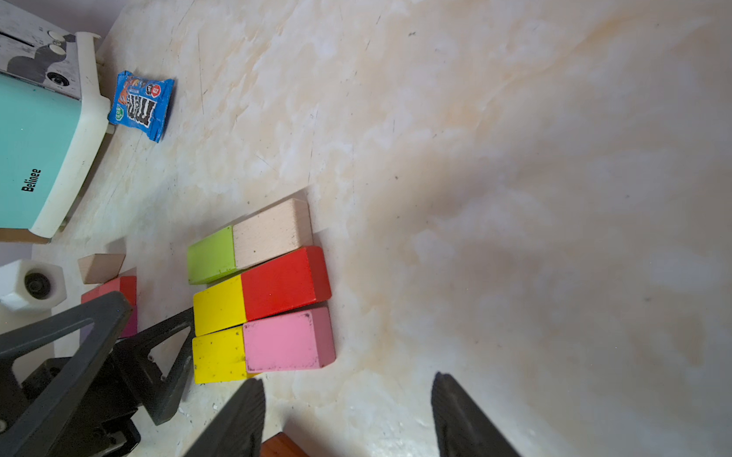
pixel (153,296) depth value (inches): 11
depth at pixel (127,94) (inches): 13
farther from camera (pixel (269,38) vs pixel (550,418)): pixel (269,38)
